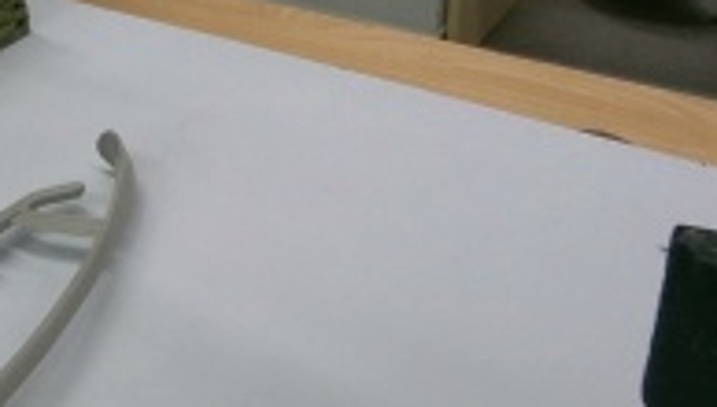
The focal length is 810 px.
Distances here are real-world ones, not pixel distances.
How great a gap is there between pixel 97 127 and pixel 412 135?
17.5 centimetres

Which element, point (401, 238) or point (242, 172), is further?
point (242, 172)

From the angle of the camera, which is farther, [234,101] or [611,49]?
[611,49]

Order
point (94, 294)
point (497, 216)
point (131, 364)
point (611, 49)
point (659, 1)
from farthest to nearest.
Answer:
point (659, 1) → point (611, 49) → point (497, 216) → point (94, 294) → point (131, 364)

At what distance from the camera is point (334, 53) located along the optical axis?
542 mm

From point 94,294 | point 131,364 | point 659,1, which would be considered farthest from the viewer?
point 659,1

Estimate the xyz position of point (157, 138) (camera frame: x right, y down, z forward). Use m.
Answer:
(-0.111, -0.036, 0.434)

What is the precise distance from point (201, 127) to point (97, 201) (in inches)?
3.10

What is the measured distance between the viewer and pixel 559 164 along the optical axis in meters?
0.41

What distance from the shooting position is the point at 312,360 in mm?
313

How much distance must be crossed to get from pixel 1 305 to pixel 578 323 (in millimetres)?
240

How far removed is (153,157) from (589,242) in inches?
8.57

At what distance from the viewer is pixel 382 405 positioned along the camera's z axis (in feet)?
0.97

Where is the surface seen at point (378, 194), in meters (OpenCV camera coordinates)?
(0.008, -0.004, 0.395)

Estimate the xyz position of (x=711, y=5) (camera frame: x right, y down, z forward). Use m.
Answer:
(0.741, -0.423, 1.864)

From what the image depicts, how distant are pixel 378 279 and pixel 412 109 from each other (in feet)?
0.45

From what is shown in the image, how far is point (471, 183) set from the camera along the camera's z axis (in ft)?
1.32

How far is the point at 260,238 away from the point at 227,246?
0.051 ft

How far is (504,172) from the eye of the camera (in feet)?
1.34

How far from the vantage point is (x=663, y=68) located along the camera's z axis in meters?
1.66

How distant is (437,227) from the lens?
0.38 m

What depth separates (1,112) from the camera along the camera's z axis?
456 mm

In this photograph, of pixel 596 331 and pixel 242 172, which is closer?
pixel 596 331
